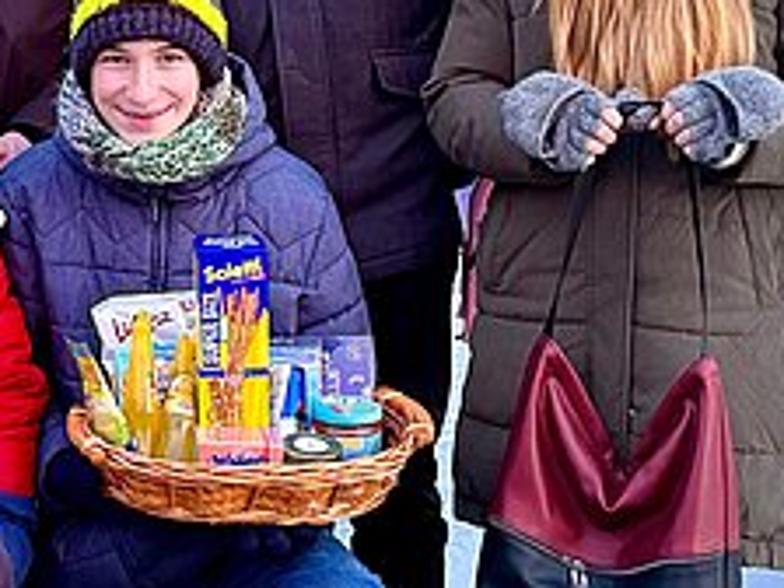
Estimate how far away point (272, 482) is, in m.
1.830
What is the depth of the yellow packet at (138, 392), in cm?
193.2
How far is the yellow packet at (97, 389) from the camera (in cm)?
196.6
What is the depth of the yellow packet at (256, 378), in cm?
188.5
